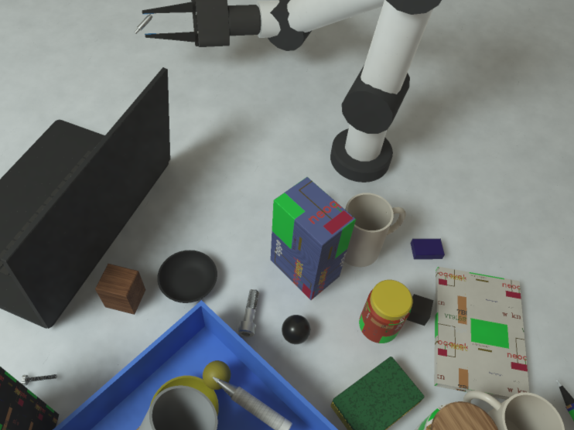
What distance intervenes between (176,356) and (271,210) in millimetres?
295

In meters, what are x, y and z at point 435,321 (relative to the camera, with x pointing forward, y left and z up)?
(0.798, -0.229, -0.164)

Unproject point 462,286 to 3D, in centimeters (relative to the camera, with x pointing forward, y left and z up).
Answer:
(82.6, -27.9, -11.4)

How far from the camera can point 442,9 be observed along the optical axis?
1.276 meters

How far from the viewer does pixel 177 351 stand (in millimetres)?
753

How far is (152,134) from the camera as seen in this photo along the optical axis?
0.819 metres

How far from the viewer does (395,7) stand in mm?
668

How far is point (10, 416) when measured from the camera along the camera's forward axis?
1.847 feet

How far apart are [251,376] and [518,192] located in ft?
1.942

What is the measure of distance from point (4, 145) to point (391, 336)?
30.17 inches

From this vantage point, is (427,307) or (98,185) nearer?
(98,185)

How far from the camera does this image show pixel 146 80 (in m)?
1.077

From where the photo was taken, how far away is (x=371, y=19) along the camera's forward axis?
4.059 ft

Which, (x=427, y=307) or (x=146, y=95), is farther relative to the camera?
(x=427, y=307)

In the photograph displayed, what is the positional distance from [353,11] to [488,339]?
0.539 m

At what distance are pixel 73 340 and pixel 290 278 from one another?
333mm

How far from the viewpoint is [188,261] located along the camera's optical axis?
0.831 metres

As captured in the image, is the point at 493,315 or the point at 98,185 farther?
the point at 493,315

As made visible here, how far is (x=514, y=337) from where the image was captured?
0.781 meters

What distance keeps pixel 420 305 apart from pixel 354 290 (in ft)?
0.342

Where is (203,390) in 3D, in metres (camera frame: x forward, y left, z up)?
(0.710, 0.115, -0.240)
